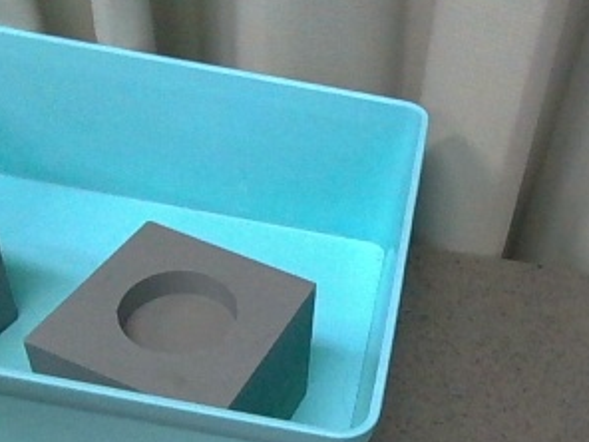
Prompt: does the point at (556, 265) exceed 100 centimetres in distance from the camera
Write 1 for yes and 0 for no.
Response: 0

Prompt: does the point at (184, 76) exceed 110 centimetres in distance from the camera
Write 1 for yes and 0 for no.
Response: 0

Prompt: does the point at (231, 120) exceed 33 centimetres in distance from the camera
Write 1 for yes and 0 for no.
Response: 1

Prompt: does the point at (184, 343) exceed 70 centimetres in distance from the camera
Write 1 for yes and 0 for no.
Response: 0

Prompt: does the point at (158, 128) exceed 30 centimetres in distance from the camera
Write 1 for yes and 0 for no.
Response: 1

